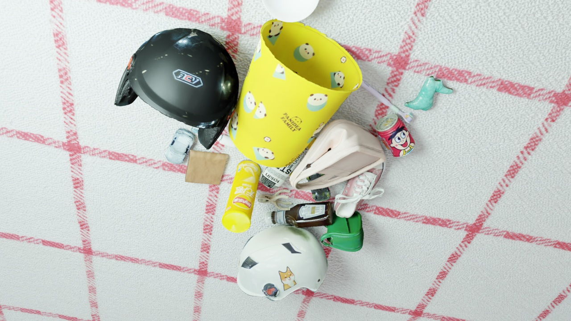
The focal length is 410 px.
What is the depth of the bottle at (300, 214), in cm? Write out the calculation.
Endpoints: (267, 218), (333, 213)
True size ~ 19.2 cm
Size in pixels = sqrt((333 - 267)**2 + (218 - 213)**2) = 66 px
Distance from the camera = focal length * true size / size in pixels = 410 * 19.2 / 66 = 119.3 cm
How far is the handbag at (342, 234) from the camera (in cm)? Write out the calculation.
Endpoints: (320, 237), (363, 237)
True size ~ 12.4 cm
Size in pixels = 363 - 320 = 43 px
Distance from the camera = focal length * true size / size in pixels = 410 * 12.4 / 43 = 118.2 cm
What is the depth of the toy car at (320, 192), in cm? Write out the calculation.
Endpoints: (315, 173), (324, 201)
True size ~ 8.0 cm
Size in pixels = sqrt((324 - 315)**2 + (201 - 173)**2) = 29 px
Distance from the camera = focal length * true size / size in pixels = 410 * 8.0 / 29 = 113.1 cm
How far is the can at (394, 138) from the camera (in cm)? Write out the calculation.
Endpoints: (382, 117), (407, 154)
True size ~ 10.9 cm
Size in pixels = sqrt((407 - 382)**2 + (154 - 117)**2) = 45 px
Distance from the camera = focal length * true size / size in pixels = 410 * 10.9 / 45 = 99.3 cm
